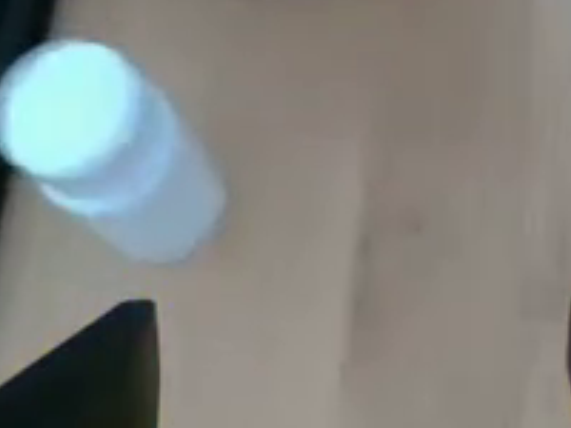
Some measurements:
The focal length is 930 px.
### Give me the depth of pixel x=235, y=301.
Estimated at 26.4 cm.

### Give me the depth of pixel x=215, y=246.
Estimated at 27.1 cm.

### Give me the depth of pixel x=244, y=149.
Estimated at 27.8 cm.

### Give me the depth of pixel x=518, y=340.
Estimated at 24.3 cm.

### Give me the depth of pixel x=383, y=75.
Estimated at 27.5 cm.

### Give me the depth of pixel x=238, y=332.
Estimated at 26.1 cm.

